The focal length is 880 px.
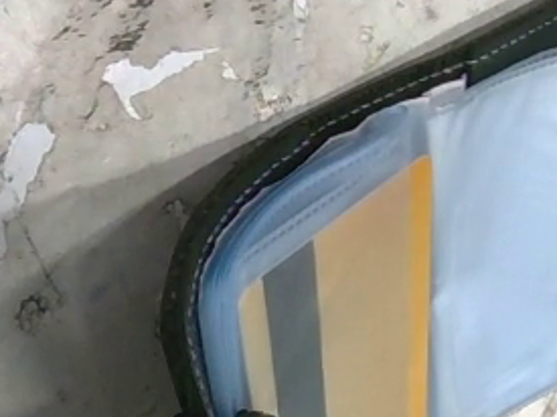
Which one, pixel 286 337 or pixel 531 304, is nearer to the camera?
pixel 286 337

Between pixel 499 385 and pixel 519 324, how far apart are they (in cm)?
1.6

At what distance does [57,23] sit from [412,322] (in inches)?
3.74

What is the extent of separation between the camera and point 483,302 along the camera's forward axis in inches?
7.76

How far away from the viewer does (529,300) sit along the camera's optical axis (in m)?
0.206

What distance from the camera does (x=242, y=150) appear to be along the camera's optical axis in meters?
0.153

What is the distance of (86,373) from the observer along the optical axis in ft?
0.472

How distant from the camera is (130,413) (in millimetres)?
153

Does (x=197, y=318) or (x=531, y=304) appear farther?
(x=531, y=304)

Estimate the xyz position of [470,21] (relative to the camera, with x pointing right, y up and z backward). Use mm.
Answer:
(39, 37, -185)

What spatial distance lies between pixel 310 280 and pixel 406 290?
1.16 inches

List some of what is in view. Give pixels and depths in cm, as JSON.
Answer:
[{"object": "tan-orange card", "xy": [377, 330], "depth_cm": 17.3}]

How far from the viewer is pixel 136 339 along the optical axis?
15.0 cm

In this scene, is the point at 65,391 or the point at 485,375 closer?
the point at 65,391

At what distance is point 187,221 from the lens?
0.490 feet

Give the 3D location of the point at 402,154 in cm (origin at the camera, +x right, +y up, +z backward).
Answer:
(2.3, 0.9, -16.4)

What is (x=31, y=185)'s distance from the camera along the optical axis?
5.04 inches

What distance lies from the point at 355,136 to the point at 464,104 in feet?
0.092
